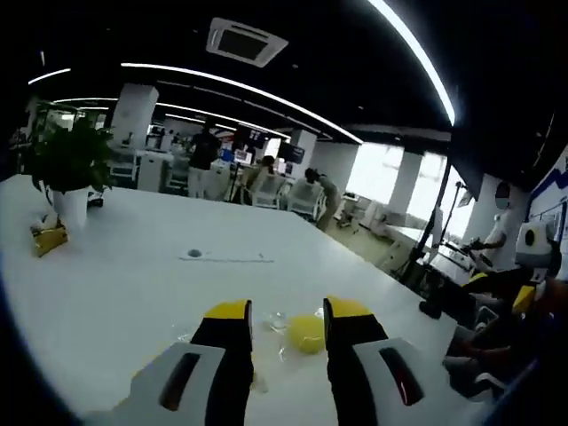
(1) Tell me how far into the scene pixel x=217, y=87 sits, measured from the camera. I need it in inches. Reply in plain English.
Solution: Along the camera's viewing axis, pixel x=217, y=87 is 155.1 in out.
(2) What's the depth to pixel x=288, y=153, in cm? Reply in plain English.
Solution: From where the picture was taken, pixel x=288, y=153 is about 370.0 cm away.
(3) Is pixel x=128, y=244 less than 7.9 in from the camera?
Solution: nope
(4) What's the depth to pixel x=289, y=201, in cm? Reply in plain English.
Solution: Seen from the camera, pixel x=289, y=201 lies at a depth of 306.9 cm.
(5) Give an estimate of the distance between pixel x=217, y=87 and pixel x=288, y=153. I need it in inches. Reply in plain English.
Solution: Taking depth into account, pixel x=217, y=87 and pixel x=288, y=153 are 112.6 in apart.
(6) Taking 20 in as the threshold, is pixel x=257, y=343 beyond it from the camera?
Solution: nope
